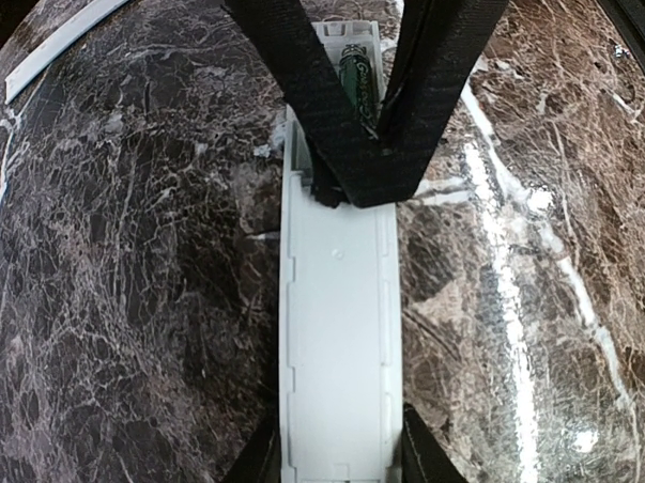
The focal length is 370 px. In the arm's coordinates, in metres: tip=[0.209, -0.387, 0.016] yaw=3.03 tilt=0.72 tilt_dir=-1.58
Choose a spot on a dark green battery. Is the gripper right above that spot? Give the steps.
Dark green battery: pixel (355, 63)
Where the gripper would land: (342, 422)
Gap right in the image ≈ 0.008 m
Gap up in the image ≈ 0.101 m
Image right, in the arm's axes = (cos(yaw), sin(yaw)) = (cos(3.03), sin(3.03)) = (-0.994, 0.111)
Image up, in the arm's axes = (-sin(yaw), cos(yaw)) = (-0.111, -0.994)
Move = gap right · image right + gap up · image up = 0.008 · (-0.994, 0.111) + 0.101 · (-0.111, -0.994) = (-0.019, -0.100) m
Goal = tip + move = (0.209, -0.387) + (-0.019, -0.100) = (0.190, -0.487) m
Length of the move = √((-0.019)² + (-0.100)²) = 0.102 m
Lined up (within 0.02 m)? 0.102 ≥ 0.02, so no
